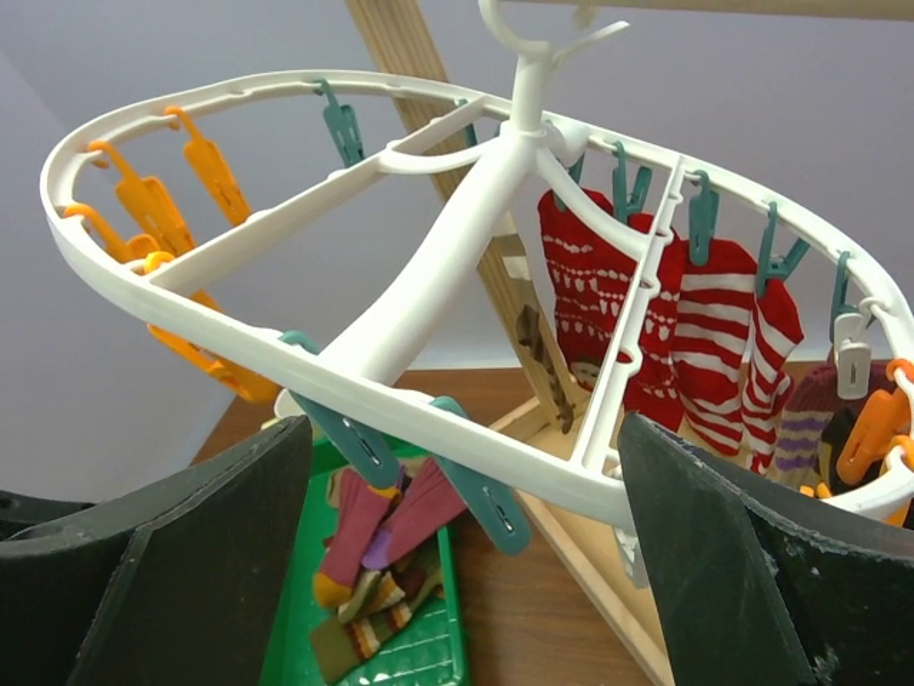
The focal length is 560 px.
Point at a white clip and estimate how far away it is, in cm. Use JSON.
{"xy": [851, 346], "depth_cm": 29.3}
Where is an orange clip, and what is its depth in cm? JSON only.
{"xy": [144, 199], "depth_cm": 28.9}
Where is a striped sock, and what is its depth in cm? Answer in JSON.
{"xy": [776, 317], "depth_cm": 40.1}
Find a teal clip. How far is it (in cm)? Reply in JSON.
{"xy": [340, 120], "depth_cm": 41.7}
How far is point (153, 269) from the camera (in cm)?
20.3
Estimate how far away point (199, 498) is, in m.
0.087
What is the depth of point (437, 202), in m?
0.754
